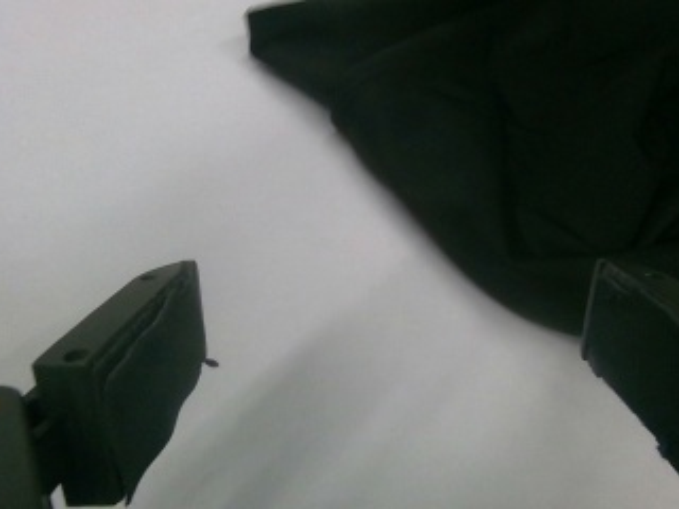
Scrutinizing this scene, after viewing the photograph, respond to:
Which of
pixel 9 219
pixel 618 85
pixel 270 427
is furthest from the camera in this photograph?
pixel 618 85

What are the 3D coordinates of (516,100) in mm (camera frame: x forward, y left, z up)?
(217, -84, 73)

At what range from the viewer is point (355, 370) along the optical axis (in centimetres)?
14.5

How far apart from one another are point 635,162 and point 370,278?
137 millimetres

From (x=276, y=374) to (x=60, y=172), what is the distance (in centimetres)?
11.4

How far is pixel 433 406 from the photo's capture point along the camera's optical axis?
14.2 cm

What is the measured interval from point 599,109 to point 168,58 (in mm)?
207

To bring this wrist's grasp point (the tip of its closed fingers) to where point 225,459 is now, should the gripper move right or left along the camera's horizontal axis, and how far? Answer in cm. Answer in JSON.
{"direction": "left", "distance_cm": 4.3}

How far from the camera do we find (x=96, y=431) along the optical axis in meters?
0.06

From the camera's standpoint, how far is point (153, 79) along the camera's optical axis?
0.681 feet

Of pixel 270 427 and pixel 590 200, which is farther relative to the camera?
pixel 590 200

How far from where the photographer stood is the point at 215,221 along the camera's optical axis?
0.558 ft

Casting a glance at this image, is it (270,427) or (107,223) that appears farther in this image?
(107,223)

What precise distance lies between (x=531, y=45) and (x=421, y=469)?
0.21 metres

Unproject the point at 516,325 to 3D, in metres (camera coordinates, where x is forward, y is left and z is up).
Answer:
(0.160, -0.062, -0.025)

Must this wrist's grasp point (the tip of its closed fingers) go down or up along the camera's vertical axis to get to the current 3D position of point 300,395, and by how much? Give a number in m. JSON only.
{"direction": "down", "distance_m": 0.035}

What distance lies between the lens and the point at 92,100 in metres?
0.20

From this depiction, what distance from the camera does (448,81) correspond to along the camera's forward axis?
0.688 feet

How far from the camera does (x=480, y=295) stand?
16.4 centimetres

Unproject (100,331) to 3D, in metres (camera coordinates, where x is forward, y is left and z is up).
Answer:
(0.070, 0.036, -0.012)

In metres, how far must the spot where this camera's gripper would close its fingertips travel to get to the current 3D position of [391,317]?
0.05

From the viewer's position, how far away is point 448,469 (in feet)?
0.43

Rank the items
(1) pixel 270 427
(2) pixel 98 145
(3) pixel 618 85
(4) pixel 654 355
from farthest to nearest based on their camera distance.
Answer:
(3) pixel 618 85 → (2) pixel 98 145 → (1) pixel 270 427 → (4) pixel 654 355

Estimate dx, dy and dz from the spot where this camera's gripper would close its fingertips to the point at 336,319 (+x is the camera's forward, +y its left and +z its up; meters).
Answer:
(0.041, 0.013, -0.014)

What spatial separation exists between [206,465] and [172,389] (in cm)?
5.6

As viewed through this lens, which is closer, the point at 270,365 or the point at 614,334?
the point at 614,334

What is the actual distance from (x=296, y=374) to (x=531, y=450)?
0.07 meters
